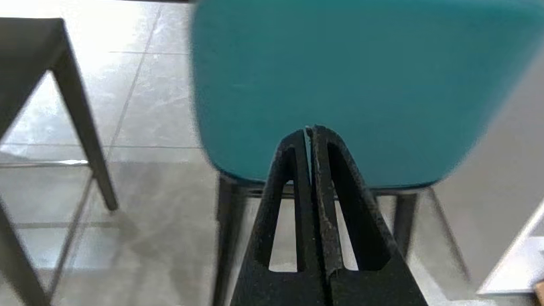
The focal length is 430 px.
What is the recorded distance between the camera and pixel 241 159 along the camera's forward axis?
0.54 metres

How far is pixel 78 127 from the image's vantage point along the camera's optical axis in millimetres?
993

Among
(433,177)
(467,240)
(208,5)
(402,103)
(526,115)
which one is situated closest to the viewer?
(208,5)

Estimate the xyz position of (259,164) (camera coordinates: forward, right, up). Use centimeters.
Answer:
(54.3, -1.6, -1.4)

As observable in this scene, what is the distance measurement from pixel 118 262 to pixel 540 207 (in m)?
0.96

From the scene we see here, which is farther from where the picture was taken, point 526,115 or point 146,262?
point 146,262

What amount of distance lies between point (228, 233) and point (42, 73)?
0.43m

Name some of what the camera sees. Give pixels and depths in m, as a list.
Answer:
- teal backrest (367, 61): 0.409 m

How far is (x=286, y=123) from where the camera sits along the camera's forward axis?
1.577ft

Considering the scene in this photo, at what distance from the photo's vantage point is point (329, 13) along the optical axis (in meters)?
0.37

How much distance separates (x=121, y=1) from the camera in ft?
7.31

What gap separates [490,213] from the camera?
3.093 ft

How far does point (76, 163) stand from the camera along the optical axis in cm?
132.1

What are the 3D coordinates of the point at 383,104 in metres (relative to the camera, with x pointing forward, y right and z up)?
(0.456, 0.117, 0.051)

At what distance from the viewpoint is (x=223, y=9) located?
38.2 cm

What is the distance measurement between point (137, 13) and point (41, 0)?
1.682 ft

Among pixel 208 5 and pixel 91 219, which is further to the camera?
pixel 91 219

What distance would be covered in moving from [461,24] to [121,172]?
1175 mm
